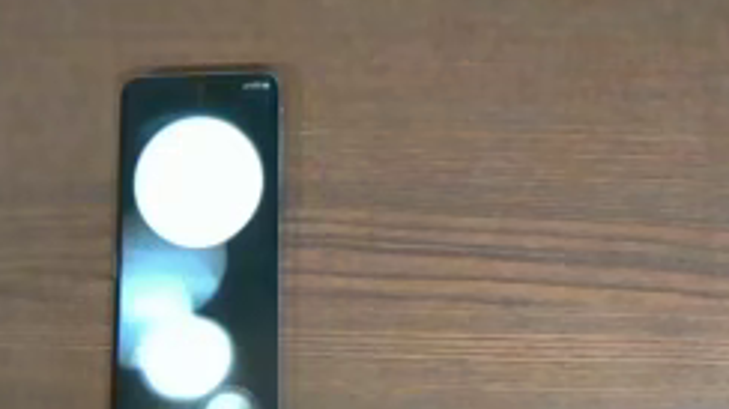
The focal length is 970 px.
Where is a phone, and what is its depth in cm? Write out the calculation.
Position in the image: (201, 147)
Opposite edges: (116, 266), (277, 268)
Size in the image = √((277 - 116)² + (268 - 266)²) = 161 px
Physical size ≈ 7.0 cm
Distance = focal length · physical size / size in the image = 970 · 7.0 / 161 = 42.2 cm
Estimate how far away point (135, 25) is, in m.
0.444
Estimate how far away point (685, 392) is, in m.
0.403
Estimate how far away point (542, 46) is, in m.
0.436
